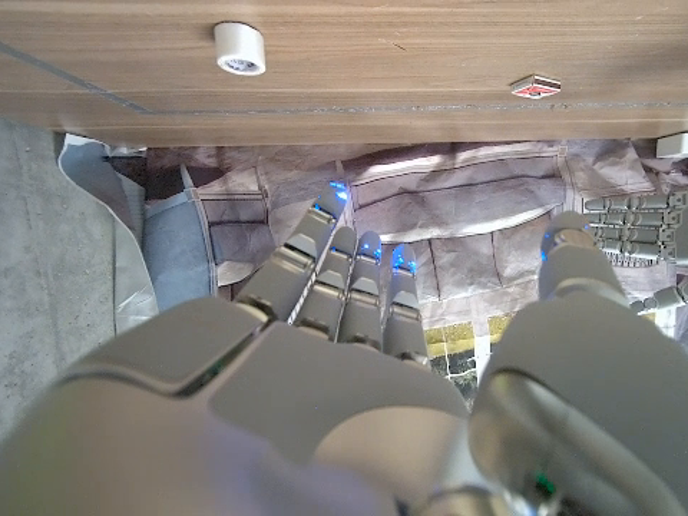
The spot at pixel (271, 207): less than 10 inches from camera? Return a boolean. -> false
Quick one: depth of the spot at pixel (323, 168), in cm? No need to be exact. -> 77 centimeters
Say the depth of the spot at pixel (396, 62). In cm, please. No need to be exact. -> 36 centimeters
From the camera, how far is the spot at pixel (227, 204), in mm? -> 823 millimeters
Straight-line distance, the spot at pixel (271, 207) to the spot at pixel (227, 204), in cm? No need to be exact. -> 12 centimeters
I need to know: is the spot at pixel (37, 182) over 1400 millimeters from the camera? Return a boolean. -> false
